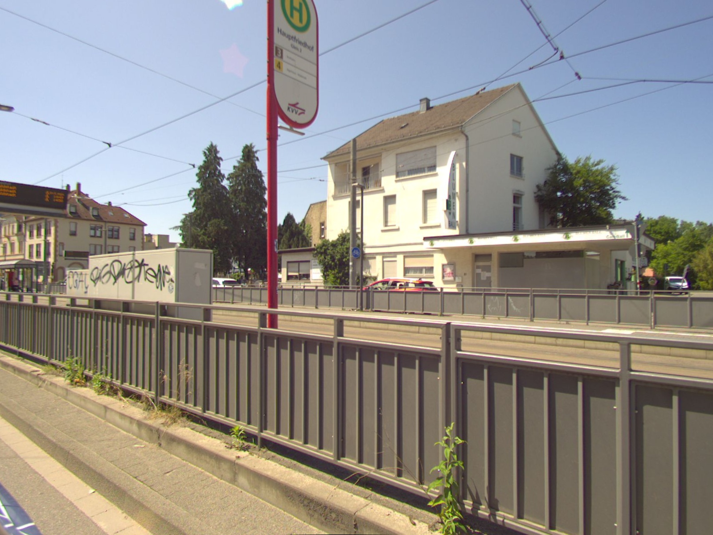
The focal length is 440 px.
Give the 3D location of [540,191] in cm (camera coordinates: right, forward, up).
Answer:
(1262, 3096, 504)

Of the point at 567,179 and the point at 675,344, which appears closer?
the point at 675,344

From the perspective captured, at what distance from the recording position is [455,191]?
26085 millimetres

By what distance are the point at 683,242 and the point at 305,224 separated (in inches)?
2067

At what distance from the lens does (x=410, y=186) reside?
28373 millimetres

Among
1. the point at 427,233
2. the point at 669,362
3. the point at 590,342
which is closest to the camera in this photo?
the point at 669,362

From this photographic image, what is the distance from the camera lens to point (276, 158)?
10.8 ft

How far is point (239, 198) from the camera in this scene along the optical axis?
163 feet

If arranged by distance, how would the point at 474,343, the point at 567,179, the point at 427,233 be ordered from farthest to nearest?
the point at 567,179 > the point at 427,233 > the point at 474,343

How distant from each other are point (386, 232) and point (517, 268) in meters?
8.82

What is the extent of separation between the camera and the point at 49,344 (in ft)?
18.3

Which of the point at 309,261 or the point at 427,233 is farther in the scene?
the point at 309,261

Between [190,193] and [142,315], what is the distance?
4762 cm

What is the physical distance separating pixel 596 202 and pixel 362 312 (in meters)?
21.9

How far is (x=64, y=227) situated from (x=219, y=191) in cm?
3917

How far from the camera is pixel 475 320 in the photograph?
524 inches

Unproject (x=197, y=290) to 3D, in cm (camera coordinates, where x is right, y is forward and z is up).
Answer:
(-143, 395, -20)

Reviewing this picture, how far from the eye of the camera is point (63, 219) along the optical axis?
10.5 meters

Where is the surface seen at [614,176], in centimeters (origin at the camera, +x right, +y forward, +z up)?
(1698, 2984, 580)

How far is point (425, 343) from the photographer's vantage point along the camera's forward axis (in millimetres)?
10501

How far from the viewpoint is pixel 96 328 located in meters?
4.71

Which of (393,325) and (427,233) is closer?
(393,325)

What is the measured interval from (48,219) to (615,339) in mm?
12843
